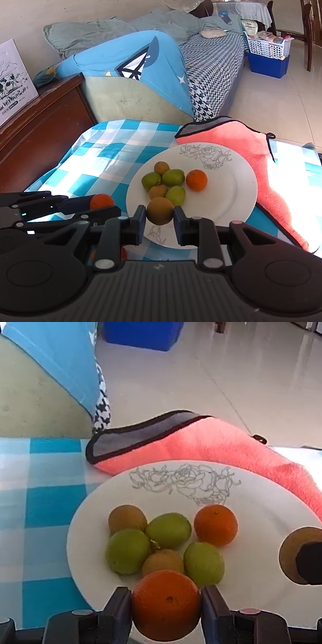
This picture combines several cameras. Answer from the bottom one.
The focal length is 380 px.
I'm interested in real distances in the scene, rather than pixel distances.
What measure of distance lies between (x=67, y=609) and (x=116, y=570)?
0.04 meters

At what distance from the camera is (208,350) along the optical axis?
186.6 cm

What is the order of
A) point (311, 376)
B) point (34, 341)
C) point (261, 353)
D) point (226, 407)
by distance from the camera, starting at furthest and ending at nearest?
point (261, 353) > point (311, 376) > point (226, 407) > point (34, 341)

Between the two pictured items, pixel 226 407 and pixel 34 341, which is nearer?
pixel 34 341

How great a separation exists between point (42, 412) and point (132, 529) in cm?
20.8

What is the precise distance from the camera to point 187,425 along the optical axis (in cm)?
39.7

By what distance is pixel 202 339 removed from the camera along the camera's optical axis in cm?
205.0

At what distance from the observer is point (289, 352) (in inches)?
83.54

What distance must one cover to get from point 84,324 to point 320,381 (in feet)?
5.58

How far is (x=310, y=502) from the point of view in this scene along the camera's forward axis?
1.069ft

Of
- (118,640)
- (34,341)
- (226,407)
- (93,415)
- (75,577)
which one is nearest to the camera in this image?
(118,640)

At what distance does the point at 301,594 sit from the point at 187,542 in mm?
93

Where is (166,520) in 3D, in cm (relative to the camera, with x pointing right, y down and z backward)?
(0.4, 2.7, -27.6)

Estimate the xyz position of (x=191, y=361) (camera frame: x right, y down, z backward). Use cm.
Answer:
(14.0, -55.7, -169.4)

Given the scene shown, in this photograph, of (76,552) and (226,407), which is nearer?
(76,552)

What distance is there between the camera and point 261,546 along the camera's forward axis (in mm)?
294

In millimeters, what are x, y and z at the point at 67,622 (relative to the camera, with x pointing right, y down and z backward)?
(-26, 39, -100)

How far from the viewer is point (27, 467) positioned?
371mm

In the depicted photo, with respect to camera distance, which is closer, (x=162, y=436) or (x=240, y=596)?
(x=240, y=596)

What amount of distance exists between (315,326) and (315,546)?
318.3cm

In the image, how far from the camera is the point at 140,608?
141 mm

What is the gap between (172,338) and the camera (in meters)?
1.78

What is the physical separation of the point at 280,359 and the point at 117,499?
6.217ft
